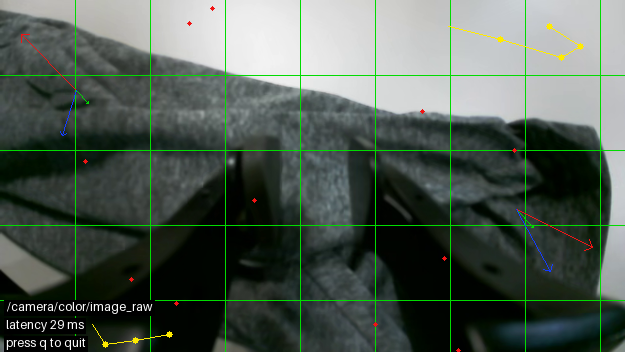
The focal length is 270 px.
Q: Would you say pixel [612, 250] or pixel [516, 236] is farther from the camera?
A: pixel [612, 250]
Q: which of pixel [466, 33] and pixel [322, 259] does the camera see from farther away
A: pixel [466, 33]
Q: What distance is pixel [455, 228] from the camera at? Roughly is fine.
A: 7 centimeters
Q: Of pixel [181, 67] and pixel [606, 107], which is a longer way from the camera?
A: pixel [606, 107]
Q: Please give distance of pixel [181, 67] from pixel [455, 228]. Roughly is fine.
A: 15 centimeters
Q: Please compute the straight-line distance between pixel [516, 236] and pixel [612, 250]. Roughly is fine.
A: 8 centimeters
